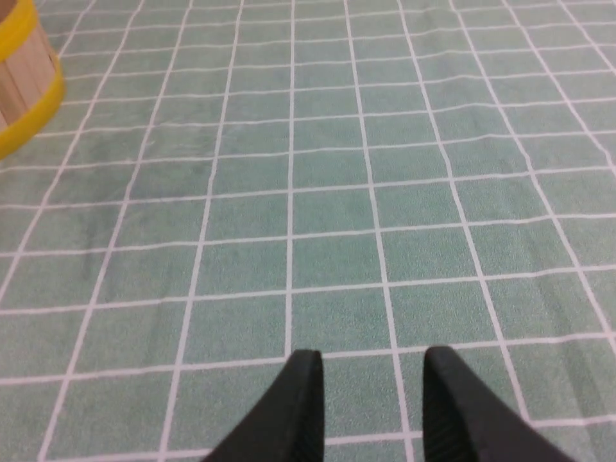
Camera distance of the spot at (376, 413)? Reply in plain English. I'd estimate 235mm.
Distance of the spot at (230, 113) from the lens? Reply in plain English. It's roughly 413mm from the lens.
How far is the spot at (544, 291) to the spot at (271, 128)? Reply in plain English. I get 210mm.
